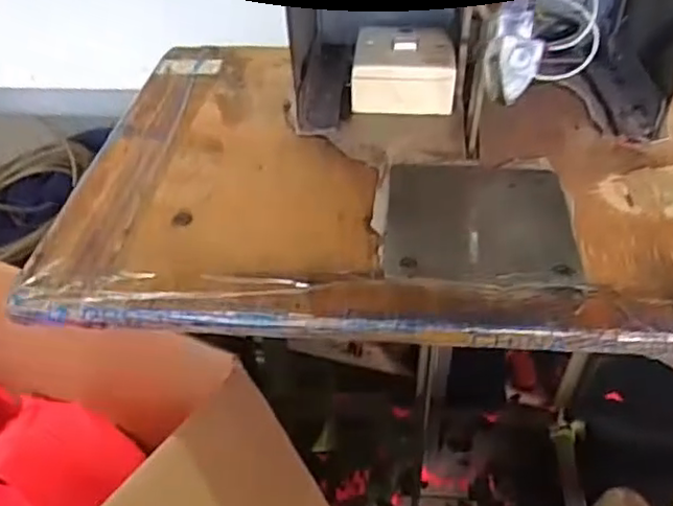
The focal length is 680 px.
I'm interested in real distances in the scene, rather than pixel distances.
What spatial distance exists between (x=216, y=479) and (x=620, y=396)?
0.77 meters

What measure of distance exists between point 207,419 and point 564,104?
40.2cm

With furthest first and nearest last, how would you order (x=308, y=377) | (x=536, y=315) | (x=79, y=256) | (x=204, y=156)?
1. (x=308, y=377)
2. (x=204, y=156)
3. (x=79, y=256)
4. (x=536, y=315)

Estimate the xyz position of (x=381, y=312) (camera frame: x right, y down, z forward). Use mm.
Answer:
(27, 35, 404)

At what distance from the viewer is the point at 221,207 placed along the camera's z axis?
0.49 metres

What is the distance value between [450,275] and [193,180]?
21.1 centimetres

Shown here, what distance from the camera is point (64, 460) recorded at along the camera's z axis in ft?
1.61

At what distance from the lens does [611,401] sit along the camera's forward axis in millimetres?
1024

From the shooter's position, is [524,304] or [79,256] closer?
[524,304]

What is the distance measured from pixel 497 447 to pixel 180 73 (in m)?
0.89

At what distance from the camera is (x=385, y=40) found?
596mm

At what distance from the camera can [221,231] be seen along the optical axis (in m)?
0.47

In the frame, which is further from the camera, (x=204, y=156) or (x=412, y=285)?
(x=204, y=156)

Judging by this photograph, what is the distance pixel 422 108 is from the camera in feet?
1.89

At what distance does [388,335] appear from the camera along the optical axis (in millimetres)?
399

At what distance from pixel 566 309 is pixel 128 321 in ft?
0.87

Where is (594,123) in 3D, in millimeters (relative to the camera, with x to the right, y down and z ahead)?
(216, -108, 568)

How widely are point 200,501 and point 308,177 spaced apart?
0.24m

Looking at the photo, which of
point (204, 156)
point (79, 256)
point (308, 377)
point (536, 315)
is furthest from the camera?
point (308, 377)

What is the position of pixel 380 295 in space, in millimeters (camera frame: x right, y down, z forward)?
(27, 26, 414)

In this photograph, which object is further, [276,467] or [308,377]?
[308,377]

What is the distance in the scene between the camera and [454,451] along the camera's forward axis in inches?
46.82

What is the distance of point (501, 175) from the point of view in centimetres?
51.3
